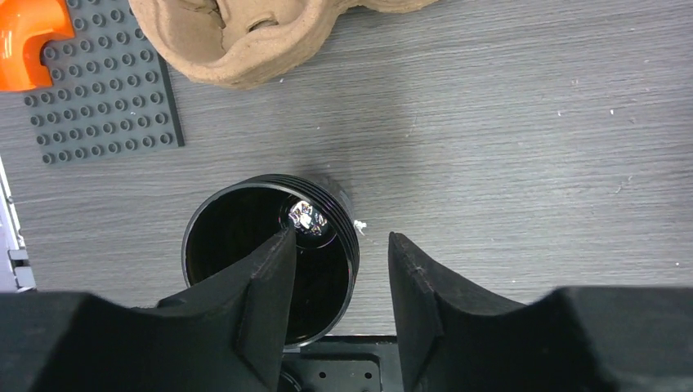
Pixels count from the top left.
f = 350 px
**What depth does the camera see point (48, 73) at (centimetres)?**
Approximately 28.4 cm.

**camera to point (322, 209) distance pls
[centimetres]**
It's roughly 16.6 cm from the lens.

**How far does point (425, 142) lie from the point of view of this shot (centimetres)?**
Its depth is about 26.5 cm.

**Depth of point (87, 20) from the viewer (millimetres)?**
Roughly 272 mm.

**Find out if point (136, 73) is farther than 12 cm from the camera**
Yes

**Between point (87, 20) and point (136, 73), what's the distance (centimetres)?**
That's roughly 5.4 cm.

